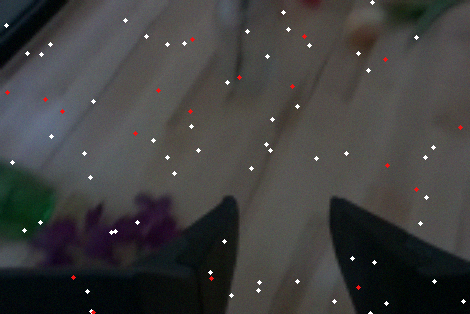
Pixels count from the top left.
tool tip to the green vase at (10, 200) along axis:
113mm
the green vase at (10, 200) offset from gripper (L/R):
left: 222mm
